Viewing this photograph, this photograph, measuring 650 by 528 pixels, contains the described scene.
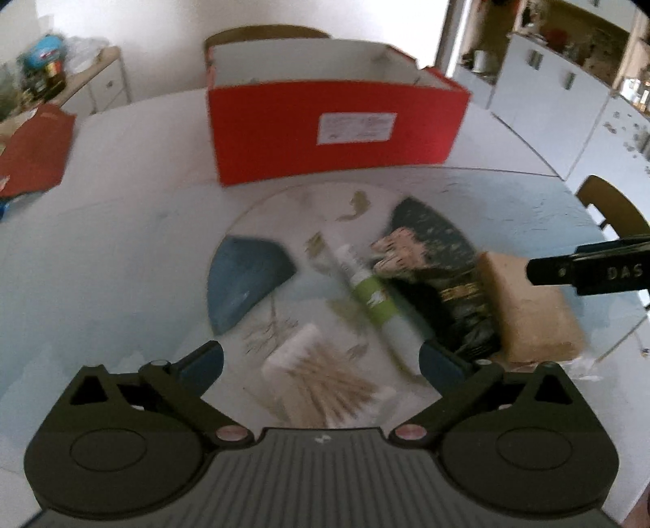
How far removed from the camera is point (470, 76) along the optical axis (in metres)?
2.16

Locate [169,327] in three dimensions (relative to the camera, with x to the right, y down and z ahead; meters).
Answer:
(-0.112, 0.044, 0.202)

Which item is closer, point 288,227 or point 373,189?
point 288,227

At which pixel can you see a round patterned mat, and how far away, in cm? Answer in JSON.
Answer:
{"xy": [284, 228], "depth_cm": 26.8}

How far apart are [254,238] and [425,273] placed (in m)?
0.14

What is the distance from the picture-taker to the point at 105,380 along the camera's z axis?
0.07 meters

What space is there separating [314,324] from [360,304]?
0.154 ft

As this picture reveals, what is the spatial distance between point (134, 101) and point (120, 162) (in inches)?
37.16

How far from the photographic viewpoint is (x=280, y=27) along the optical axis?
83.3 centimetres

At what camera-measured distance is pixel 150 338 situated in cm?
19.5

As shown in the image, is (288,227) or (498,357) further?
(288,227)

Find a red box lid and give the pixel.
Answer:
(33,150)

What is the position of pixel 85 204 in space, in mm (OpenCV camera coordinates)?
(-279, -77, 273)

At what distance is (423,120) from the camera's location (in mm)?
291

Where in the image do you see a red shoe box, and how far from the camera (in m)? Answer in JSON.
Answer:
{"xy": [337, 122], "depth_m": 0.270}

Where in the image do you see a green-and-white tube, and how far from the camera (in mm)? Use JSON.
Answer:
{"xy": [372, 299], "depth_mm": 212}

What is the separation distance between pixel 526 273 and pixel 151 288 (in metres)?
0.29

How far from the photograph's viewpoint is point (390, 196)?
308mm

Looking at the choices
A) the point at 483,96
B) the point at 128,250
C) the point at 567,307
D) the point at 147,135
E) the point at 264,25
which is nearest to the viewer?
the point at 567,307

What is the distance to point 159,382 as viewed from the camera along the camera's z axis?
7.9 centimetres

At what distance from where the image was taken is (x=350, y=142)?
29.5 centimetres
